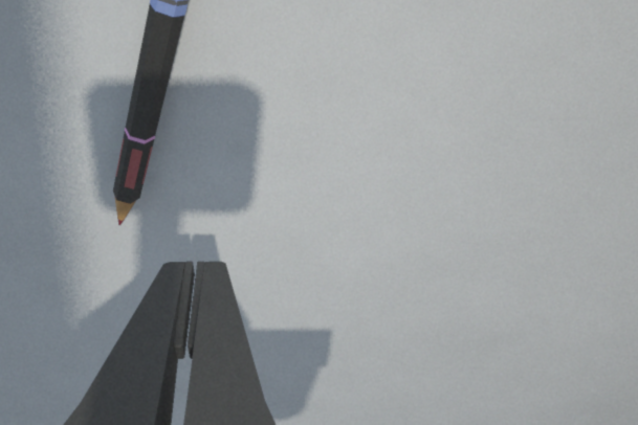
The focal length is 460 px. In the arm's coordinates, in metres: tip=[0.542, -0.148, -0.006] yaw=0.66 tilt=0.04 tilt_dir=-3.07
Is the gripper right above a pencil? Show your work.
Pencil: at (156, 57)
Spot straight below the gripper: (211, 175)
Offset right in the picture ≈ -0.011 m
Offset up in the picture ≈ 0.048 m
Picture right, in the arm's axes = (cos(yaw), sin(yaw)) = (cos(0.66), sin(0.66)) = (0.790, 0.613)
Picture up, in the arm's axes = (-sin(yaw), cos(yaw)) = (-0.613, 0.790)
Move = offset right × picture right + offset up × picture up = -0.011 × (0.790, 0.613) + 0.048 × (-0.613, 0.790) = (-0.038, 0.031) m
Target = tip + move = (0.542, -0.148) + (-0.038, 0.031) = (0.504, -0.117) m
Length of the move = √((-0.038)² + 0.031²) = 0.049 m
Lined up (within 0.02 m)? 0.049 ≥ 0.02, so no
